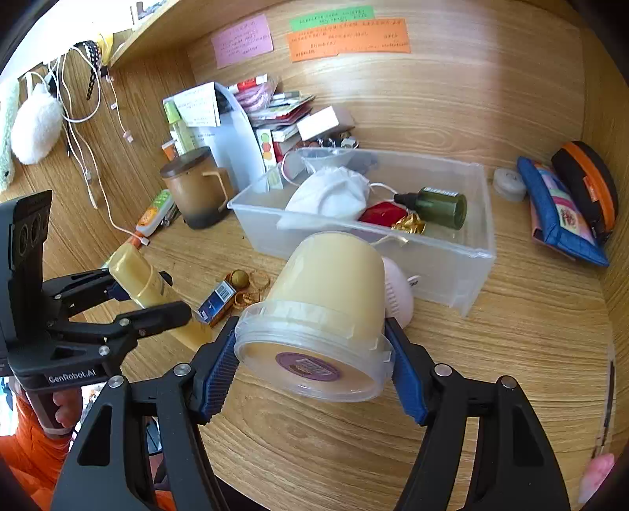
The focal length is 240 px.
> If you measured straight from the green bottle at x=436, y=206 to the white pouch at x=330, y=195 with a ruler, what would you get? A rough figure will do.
around 12 cm
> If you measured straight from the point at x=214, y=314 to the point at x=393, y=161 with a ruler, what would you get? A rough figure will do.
around 27 cm
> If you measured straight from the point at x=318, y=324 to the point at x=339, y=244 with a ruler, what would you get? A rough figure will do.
around 5 cm
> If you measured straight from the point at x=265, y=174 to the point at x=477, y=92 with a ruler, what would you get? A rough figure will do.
around 35 cm
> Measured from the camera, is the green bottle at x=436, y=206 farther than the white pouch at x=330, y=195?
nope
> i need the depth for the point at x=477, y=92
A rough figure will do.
around 24 cm
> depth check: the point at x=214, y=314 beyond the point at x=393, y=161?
nope
